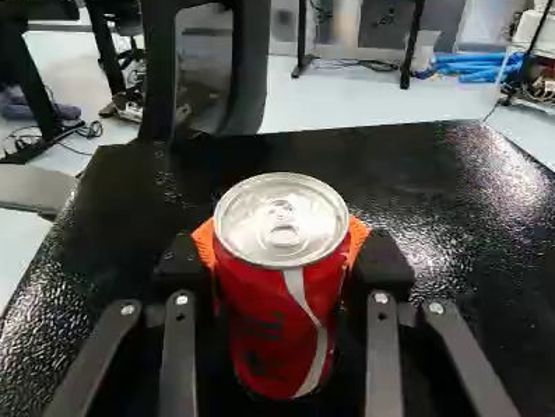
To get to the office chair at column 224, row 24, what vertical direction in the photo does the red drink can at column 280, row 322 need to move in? Up.
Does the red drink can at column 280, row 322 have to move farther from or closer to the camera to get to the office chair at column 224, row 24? Farther.
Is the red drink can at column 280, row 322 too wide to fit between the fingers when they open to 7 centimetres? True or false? False.
